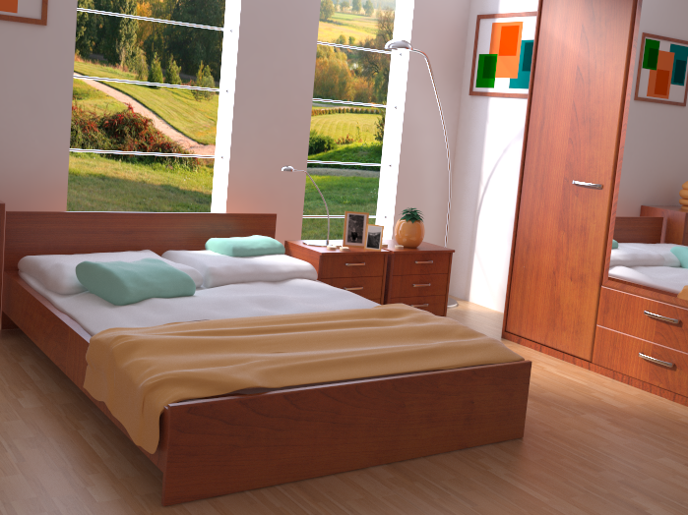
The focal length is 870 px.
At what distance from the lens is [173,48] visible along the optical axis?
6685 mm

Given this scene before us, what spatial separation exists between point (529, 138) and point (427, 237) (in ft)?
4.43

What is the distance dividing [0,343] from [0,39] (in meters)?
1.43

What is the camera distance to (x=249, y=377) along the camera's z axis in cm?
266

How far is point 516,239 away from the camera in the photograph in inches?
186

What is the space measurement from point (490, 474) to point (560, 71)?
231cm

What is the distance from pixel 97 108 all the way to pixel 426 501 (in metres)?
4.72

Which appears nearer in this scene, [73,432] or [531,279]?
[73,432]

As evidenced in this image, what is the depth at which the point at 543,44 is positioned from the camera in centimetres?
450

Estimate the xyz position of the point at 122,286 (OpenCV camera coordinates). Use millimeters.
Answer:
(-877, 114, 3471)

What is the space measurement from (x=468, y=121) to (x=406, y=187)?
23.6 inches

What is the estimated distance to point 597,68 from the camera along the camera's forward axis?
421 cm

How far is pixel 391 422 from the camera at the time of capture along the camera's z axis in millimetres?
2925

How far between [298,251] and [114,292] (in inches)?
53.4

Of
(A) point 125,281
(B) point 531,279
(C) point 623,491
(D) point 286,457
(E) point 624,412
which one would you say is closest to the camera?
(D) point 286,457

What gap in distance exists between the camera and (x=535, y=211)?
4.58m

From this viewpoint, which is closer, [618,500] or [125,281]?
[618,500]

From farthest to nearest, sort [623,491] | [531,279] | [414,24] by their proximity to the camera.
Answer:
1. [414,24]
2. [531,279]
3. [623,491]

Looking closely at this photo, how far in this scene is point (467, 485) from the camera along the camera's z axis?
2.84 m

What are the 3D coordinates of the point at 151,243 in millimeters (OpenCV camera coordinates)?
(-979, -74, 4436)

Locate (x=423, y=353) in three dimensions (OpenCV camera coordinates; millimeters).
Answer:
(284, 340, 3127)

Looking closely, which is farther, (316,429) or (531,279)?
(531,279)

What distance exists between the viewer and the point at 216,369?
2.70 metres
